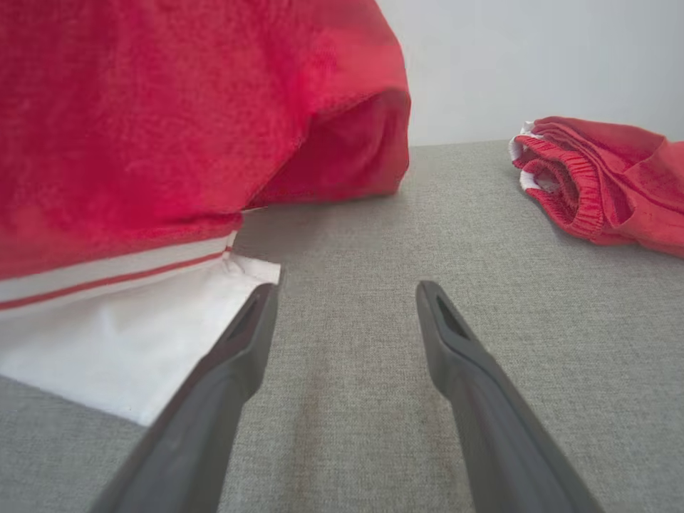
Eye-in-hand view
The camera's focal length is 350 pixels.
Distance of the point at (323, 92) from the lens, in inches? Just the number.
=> 7.1
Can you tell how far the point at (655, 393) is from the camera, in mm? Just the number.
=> 130
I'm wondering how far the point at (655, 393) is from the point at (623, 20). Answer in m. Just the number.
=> 0.511
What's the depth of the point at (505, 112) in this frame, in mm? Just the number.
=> 498
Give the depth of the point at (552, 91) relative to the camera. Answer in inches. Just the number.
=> 18.7
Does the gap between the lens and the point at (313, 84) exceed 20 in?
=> no
